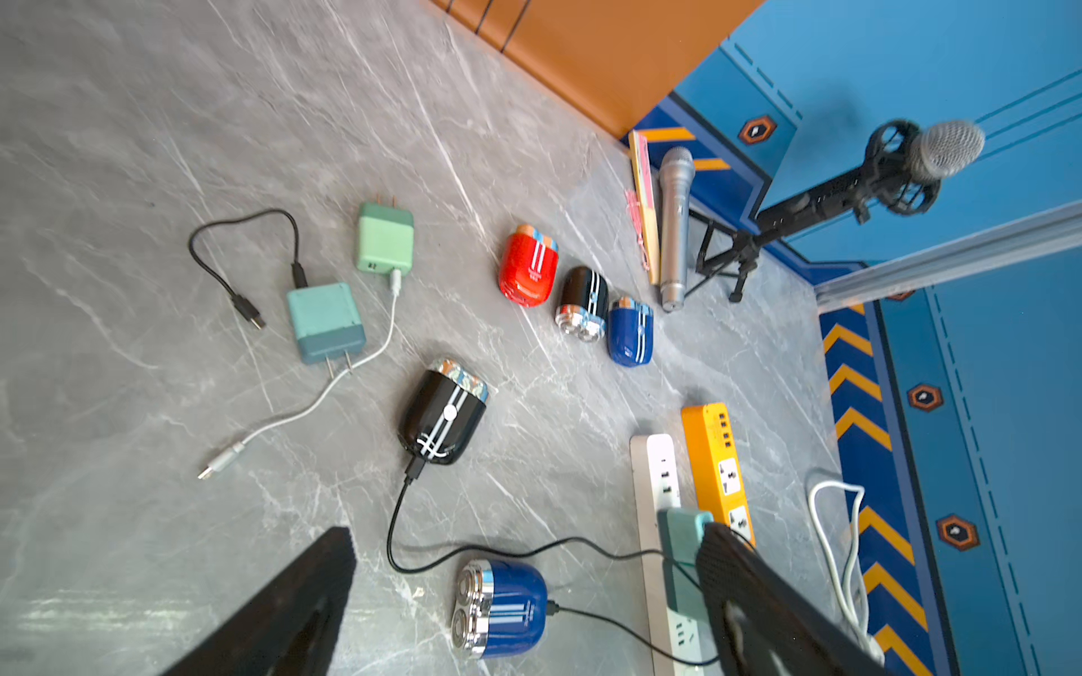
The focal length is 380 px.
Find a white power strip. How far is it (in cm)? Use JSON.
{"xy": [674, 630], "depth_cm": 35.4}
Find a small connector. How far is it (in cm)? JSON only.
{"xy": [242, 303], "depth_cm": 25.0}
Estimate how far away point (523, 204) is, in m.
0.412
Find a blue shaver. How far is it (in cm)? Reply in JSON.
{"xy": [629, 315], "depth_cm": 41.5}
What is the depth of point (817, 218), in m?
0.415
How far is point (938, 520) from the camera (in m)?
0.596
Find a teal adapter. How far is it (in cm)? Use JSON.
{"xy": [385, 223], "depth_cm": 29.6}
